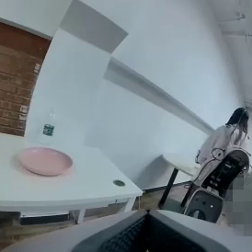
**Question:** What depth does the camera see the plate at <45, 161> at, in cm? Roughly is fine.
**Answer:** 63 cm

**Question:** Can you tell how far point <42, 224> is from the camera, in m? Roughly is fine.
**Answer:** 0.91 m

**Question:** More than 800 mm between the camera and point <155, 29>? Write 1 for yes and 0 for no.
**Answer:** 1

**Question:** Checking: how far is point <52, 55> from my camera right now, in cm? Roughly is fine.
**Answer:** 81 cm

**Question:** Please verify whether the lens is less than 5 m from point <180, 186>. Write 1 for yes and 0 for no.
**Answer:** 1

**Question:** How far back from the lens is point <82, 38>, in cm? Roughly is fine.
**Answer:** 87 cm

